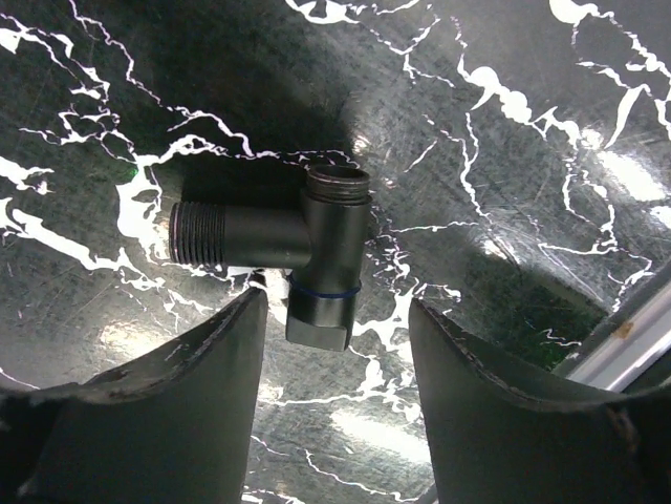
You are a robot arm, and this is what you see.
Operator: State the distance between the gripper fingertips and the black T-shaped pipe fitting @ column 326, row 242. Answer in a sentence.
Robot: From the end effector fingertips to the black T-shaped pipe fitting @ column 326, row 242 it is 3.2 centimetres.
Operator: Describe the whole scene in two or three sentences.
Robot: A black T-shaped pipe fitting lies on a shiny black surface with white marble-like veins. Two dark gripper fingers reach in from the bottom of the view, open and not gripping anything. Part of a pale, silvery object with a straight edge is visible at the lower right.
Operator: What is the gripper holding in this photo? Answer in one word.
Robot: Nothing
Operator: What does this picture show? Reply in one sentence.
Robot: A black T-shaped pipe fitting with threaded ends lies on a dark marble-patterned surface in front of two black gripper fingers.
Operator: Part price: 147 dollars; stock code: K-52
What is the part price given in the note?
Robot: The part price is 147 dollars.
